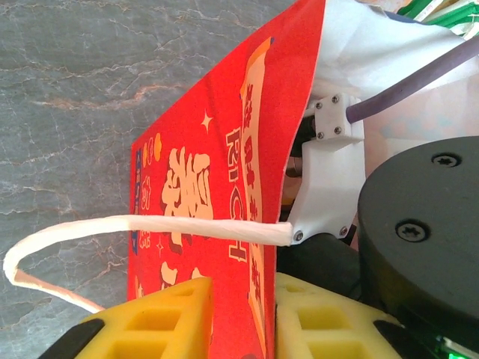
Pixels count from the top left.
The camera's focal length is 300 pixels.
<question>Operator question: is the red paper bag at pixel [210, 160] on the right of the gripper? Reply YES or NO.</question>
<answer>NO</answer>
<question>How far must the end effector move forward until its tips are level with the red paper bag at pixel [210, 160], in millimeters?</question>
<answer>roughly 59 millimeters</answer>
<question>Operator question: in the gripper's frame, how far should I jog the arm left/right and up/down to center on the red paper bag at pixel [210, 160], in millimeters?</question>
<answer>left 14 millimeters, up 20 millimeters</answer>
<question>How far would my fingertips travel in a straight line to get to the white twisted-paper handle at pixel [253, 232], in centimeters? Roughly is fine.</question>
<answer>roughly 3 centimeters</answer>
